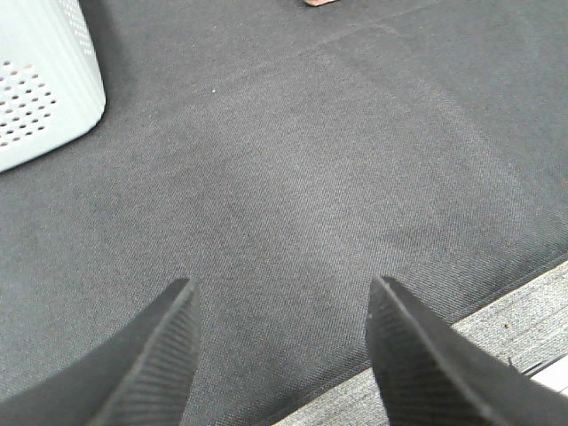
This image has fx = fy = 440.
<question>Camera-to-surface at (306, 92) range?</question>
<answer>0.432 m</answer>
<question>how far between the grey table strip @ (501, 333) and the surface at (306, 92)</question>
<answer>0.267 m</answer>
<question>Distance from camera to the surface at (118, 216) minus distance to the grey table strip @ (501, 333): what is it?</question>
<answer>0.049 m</answer>
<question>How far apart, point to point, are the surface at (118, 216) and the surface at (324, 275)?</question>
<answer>0.179 m</answer>
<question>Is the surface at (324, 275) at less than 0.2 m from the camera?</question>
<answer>No</answer>
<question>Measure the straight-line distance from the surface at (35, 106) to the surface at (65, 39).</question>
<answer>0.059 m</answer>
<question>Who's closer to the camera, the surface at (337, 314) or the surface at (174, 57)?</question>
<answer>The surface at (337, 314)</answer>
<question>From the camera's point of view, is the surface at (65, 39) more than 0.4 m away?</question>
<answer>No</answer>
